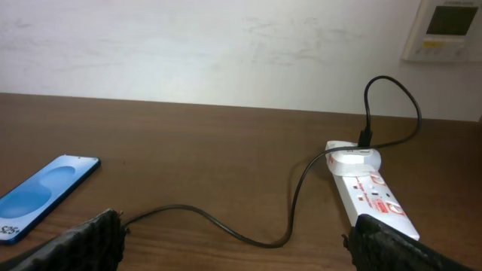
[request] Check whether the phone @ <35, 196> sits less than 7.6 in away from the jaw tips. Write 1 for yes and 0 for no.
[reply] 0
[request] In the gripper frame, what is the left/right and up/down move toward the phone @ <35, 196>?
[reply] 10.5 in left, then 5.3 in down
